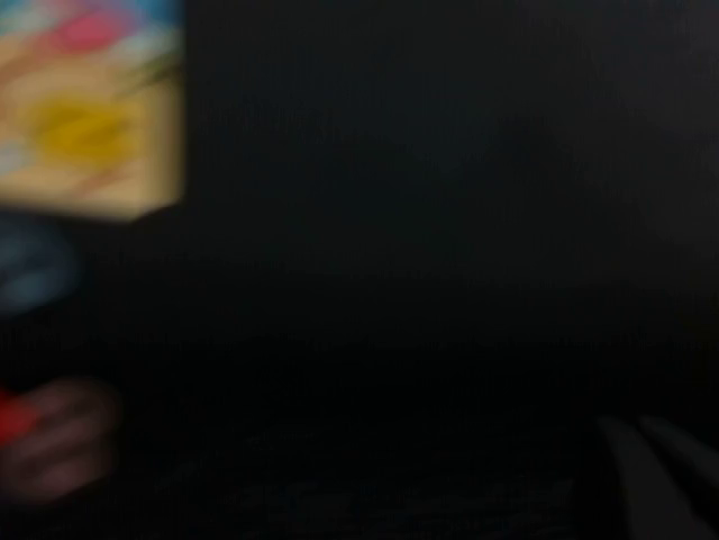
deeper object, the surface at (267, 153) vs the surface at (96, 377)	the surface at (267, 153)
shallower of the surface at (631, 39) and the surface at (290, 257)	the surface at (290, 257)
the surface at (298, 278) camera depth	0.273 meters
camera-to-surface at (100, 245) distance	0.254 meters
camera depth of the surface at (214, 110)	0.279 meters
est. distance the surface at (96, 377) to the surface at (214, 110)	0.115 meters
